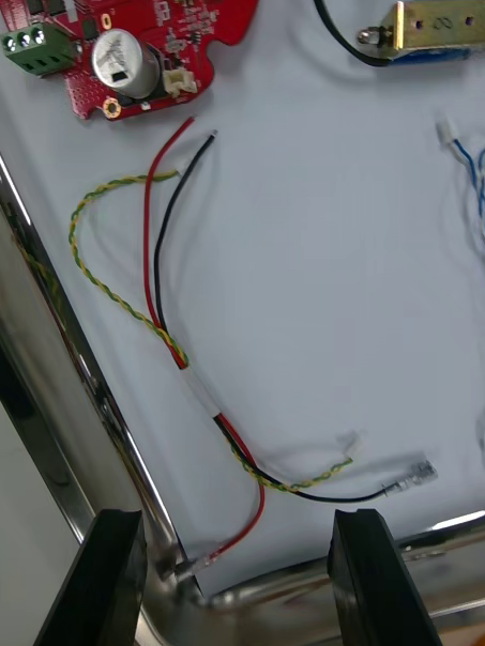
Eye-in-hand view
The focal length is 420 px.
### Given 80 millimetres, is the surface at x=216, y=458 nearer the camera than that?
nope

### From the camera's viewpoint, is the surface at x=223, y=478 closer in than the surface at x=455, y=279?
nope

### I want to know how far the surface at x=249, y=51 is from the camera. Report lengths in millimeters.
~140 millimetres

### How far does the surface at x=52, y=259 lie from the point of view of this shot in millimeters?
~161 millimetres

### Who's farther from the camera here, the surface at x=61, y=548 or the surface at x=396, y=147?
the surface at x=61, y=548

